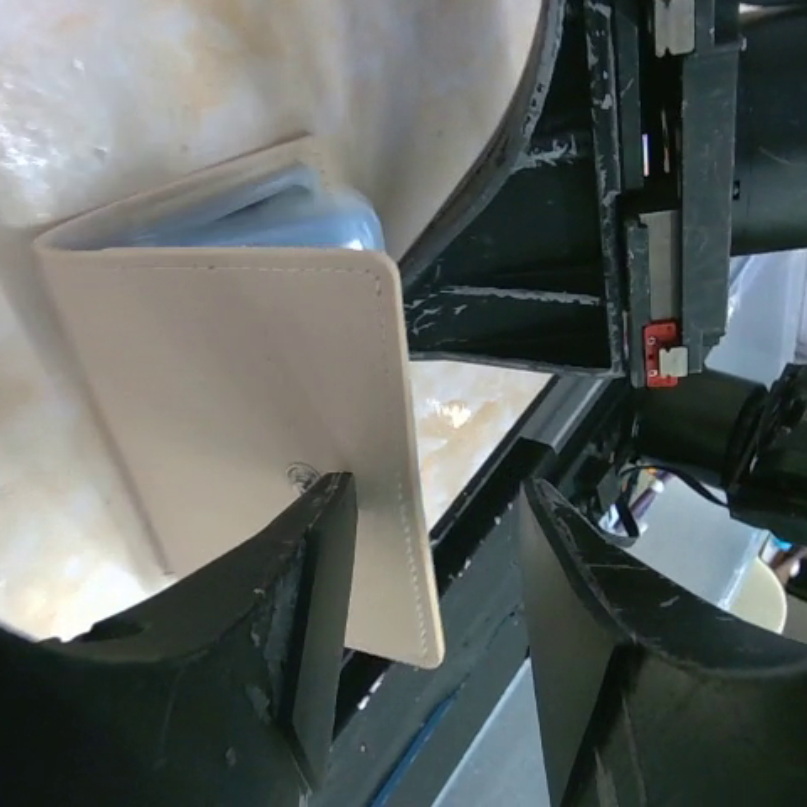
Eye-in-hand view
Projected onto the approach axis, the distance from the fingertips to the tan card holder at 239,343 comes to 1.6 centimetres.
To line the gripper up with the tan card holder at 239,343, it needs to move 3.7 centimetres to the left.
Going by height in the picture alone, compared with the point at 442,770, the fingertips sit higher.
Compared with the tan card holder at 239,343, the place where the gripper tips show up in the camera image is lower.
